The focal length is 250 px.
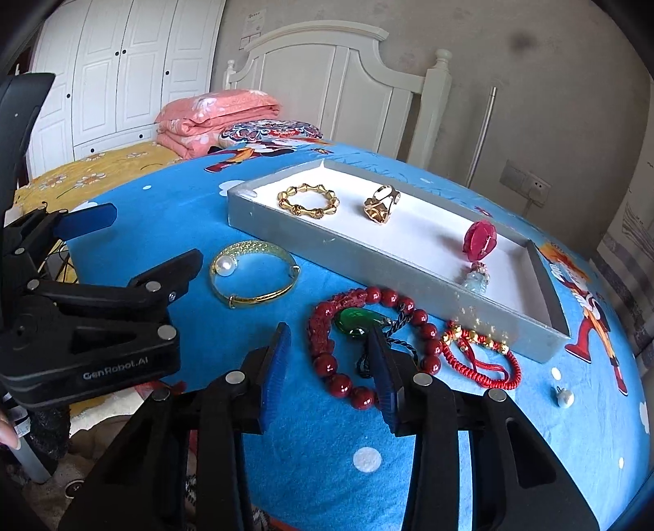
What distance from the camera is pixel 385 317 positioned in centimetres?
14.8

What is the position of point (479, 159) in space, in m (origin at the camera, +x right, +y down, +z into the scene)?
(0.509, -0.374, 0.687)

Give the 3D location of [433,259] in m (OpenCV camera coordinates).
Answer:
(0.095, -0.009, 0.214)

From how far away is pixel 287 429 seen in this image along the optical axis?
0.093 meters

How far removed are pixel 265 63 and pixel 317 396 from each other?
1.614 meters

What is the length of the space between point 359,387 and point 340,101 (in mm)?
1102

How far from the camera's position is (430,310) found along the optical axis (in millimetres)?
158

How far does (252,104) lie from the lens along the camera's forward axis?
3.271ft

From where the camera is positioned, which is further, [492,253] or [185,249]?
[492,253]

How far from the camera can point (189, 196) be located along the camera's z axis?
248 millimetres

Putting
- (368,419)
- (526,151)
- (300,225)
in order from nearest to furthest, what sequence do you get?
(368,419) < (300,225) < (526,151)

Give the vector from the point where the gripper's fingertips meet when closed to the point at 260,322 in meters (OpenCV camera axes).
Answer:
(-0.040, -0.007, 0.008)

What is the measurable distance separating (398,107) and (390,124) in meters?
0.077

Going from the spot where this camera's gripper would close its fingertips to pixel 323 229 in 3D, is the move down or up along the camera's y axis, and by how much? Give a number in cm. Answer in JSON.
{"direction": "up", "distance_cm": 6.3}

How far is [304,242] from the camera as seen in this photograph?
178 millimetres

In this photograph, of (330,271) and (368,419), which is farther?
(330,271)

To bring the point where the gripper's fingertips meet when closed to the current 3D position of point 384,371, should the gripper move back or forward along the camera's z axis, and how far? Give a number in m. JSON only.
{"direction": "back", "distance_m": 0.049}

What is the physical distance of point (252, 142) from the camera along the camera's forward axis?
468 millimetres

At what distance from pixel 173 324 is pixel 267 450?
87 mm

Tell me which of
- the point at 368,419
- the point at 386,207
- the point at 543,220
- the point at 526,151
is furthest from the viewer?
the point at 543,220

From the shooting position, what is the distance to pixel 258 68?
1.108 metres

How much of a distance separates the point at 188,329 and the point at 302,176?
0.734ft

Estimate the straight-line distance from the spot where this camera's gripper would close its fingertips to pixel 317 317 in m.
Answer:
0.015

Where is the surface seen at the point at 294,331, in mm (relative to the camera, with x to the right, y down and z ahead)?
(-19, 34, 136)

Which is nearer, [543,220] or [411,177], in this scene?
[411,177]

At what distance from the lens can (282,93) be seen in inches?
42.41

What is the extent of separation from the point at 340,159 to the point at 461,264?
1.060 ft
